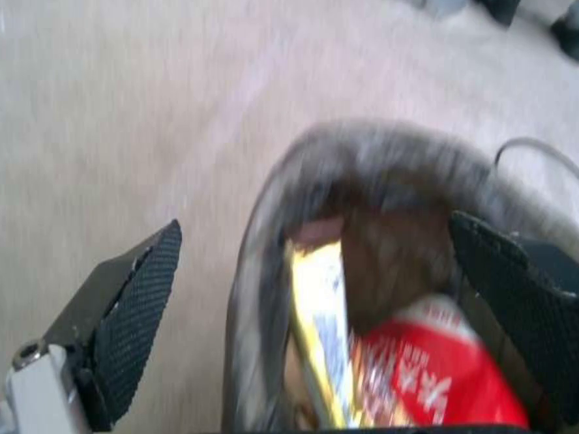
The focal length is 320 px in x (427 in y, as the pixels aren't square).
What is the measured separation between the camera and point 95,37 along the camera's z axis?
443 mm

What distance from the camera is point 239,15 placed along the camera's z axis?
0.562 m

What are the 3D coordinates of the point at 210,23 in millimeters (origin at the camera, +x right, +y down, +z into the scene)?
(-132, -243, 528)

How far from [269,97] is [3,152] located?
33.5 cm

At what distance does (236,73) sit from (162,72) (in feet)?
0.361

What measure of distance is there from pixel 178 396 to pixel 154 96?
296 mm

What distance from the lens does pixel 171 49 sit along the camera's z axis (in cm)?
47.6

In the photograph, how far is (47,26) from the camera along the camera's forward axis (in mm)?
425

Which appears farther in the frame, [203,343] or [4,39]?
[4,39]

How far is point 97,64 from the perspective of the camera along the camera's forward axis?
42.4 cm

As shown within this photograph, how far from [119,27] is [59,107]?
143 millimetres

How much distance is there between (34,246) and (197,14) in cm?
36.8

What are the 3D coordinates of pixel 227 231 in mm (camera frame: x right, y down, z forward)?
(-73, 13, 375)

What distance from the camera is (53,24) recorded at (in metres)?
0.429

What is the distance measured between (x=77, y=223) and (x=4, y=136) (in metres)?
0.119

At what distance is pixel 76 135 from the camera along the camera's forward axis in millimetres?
372

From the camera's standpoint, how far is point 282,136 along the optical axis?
0.471 metres

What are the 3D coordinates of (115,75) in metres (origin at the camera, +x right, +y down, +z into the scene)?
(-0.236, -0.144, 0.425)

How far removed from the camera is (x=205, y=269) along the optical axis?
1.142 feet

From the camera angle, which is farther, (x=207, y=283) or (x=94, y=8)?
(x=94, y=8)
